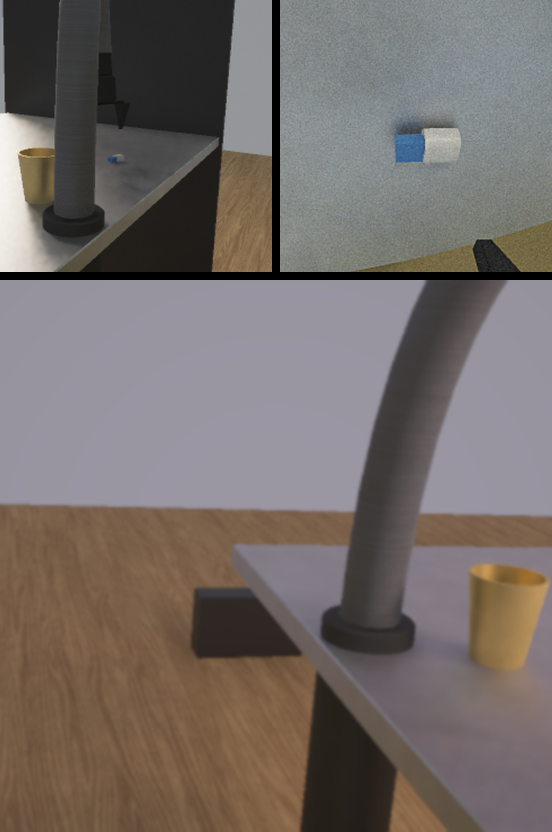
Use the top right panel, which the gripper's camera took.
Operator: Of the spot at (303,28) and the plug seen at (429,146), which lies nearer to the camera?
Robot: The spot at (303,28)
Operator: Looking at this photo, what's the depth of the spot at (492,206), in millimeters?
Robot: Approximately 243 millimeters
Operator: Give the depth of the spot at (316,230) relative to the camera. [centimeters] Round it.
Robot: Approximately 24 centimeters
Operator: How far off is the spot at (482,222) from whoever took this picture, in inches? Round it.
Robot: Approximately 10 inches
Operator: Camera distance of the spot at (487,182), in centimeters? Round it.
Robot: Approximately 22 centimeters
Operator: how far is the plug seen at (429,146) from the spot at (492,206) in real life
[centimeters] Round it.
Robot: Approximately 10 centimeters
